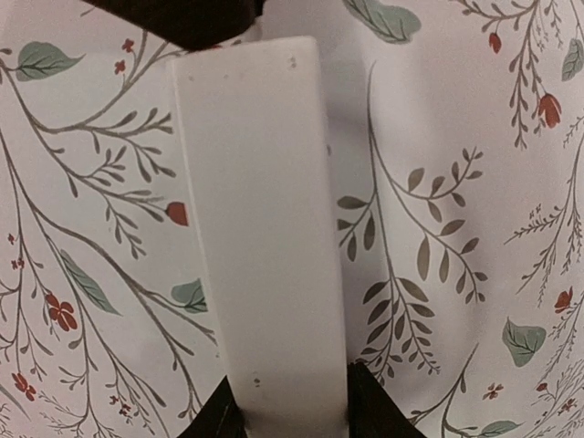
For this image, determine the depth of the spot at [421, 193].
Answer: Around 0.082 m.
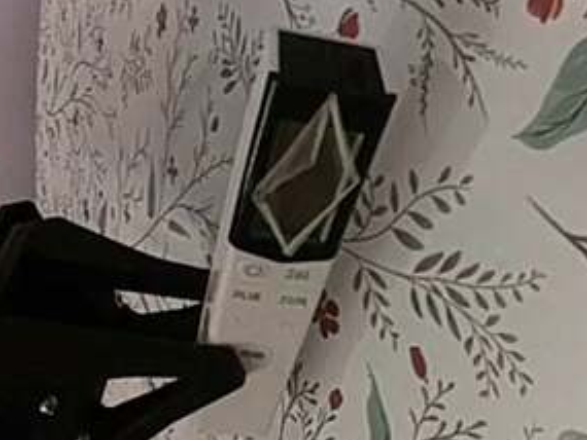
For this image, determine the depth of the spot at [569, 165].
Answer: Around 0.143 m.
